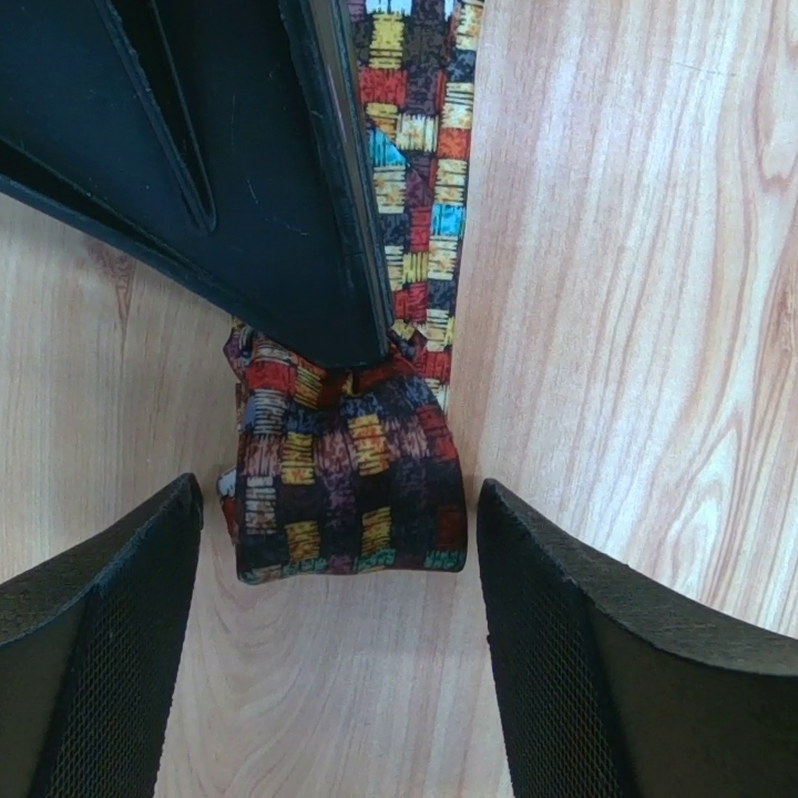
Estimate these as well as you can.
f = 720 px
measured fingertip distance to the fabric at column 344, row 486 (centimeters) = 1.5
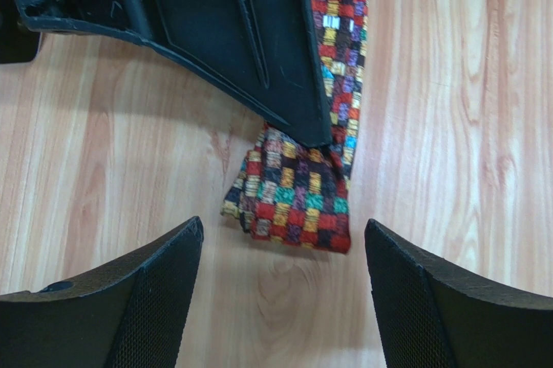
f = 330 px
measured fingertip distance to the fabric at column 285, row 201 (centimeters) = 1.3
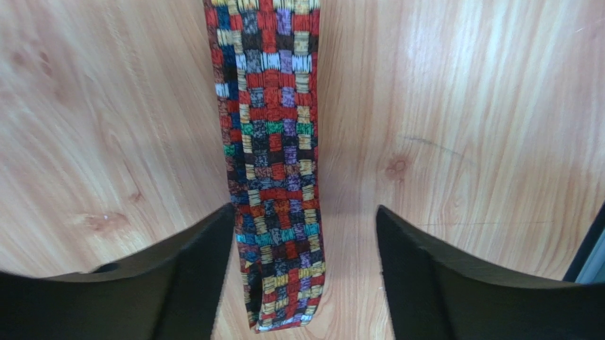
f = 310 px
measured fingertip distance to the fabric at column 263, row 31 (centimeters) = 8.2
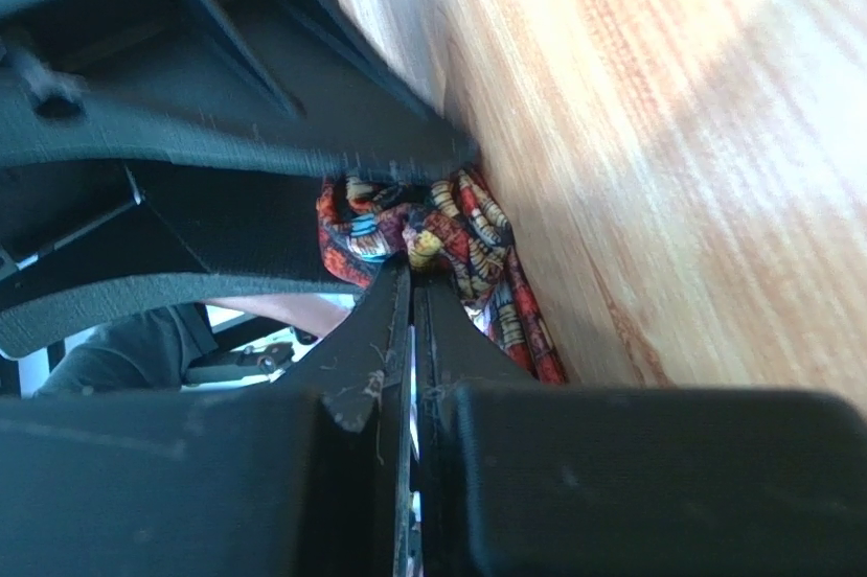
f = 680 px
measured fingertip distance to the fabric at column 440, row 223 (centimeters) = 1.9
